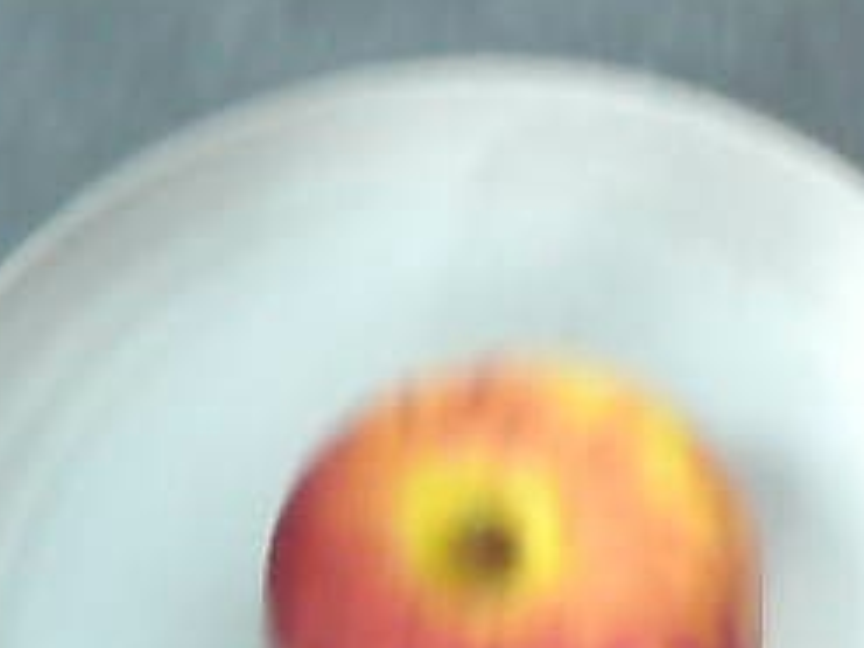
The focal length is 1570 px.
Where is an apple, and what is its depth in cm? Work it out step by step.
Pixel: (512, 562)
Endpoints: (267, 590), (757, 590)
Apparent size = 757 - 267 = 490 px
True size ≈ 6.4 cm
Distance = focal length · true size / apparent size = 1570 · 6.4 / 490 = 20.5 cm
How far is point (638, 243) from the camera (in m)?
0.282
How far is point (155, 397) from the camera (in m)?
0.291
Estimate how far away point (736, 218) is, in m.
0.268
